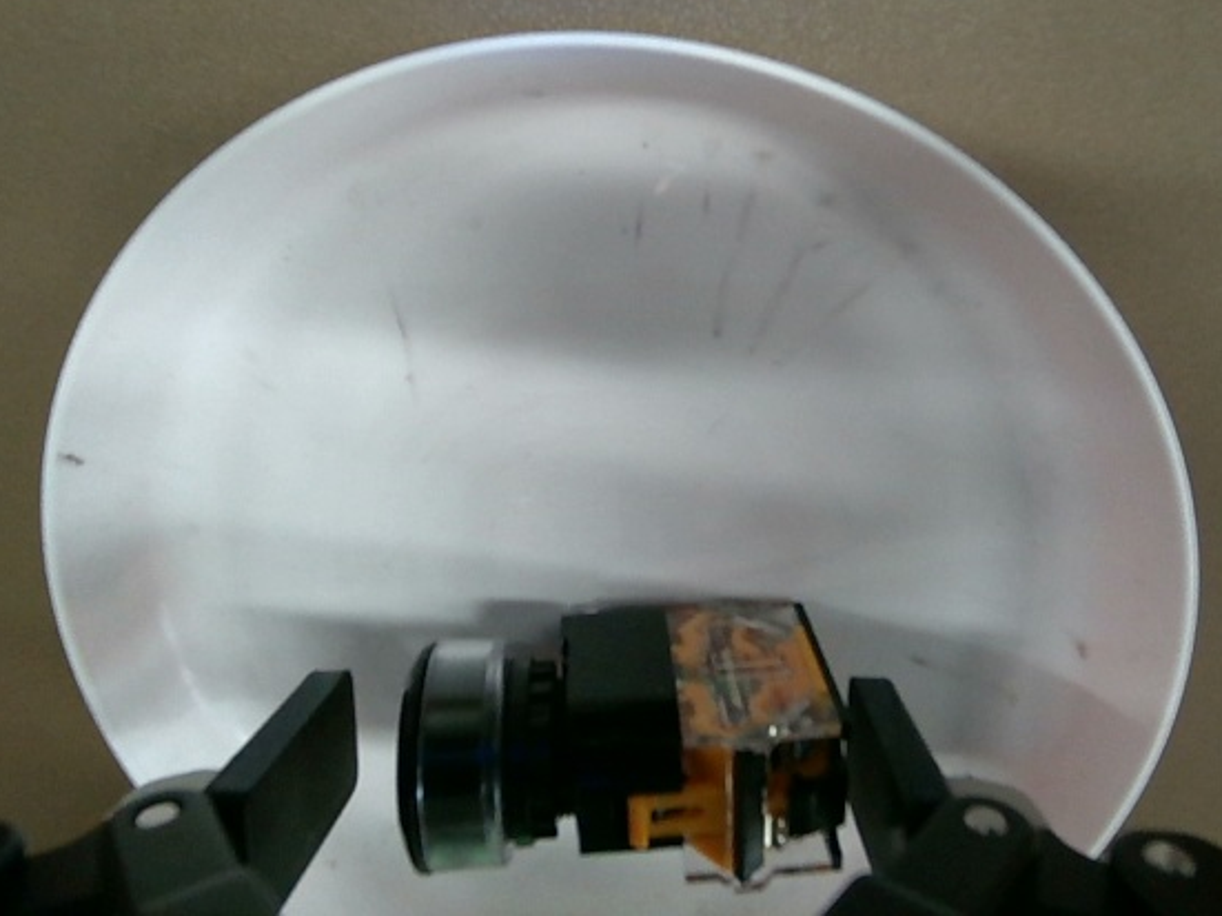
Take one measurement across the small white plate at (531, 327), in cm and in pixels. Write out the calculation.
Actual size ≈ 17.4 cm
Edge pixels: (45, 474), (1183, 474)
Size in pixels = 1183 - 45 = 1138 px
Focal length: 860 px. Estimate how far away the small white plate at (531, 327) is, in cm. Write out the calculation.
Depth = focal length · actual size / size in pixels = 860 · 17.4 / 1138 = 13.1 cm
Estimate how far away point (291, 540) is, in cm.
15.6
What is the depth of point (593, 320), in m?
0.140
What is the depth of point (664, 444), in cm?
14.6
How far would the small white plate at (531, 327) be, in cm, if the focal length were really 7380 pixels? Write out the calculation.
Depth = focal length · actual size / size in pixels = 7380 · 17.4 / 1138 = 112.8 cm
